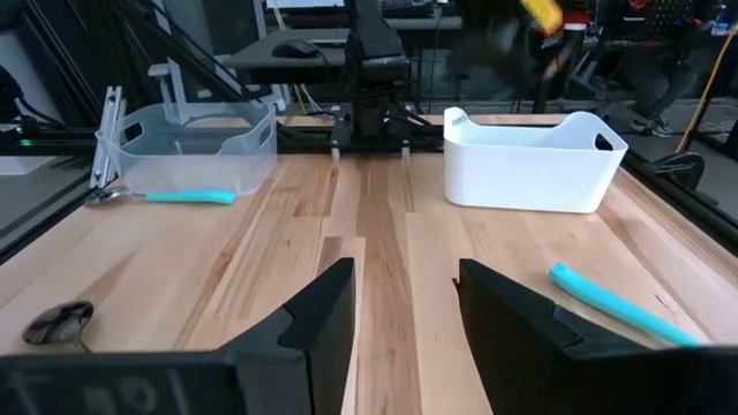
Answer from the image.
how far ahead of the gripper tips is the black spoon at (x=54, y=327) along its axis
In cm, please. Roughly 13.9 cm.
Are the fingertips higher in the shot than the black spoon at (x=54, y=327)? Yes.
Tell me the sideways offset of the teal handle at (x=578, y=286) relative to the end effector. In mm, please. Approximately 160 mm to the right.
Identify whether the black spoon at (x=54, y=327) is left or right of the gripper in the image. Should be left.
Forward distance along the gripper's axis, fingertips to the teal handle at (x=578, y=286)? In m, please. Something like 0.176 m.
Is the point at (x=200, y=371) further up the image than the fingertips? No.
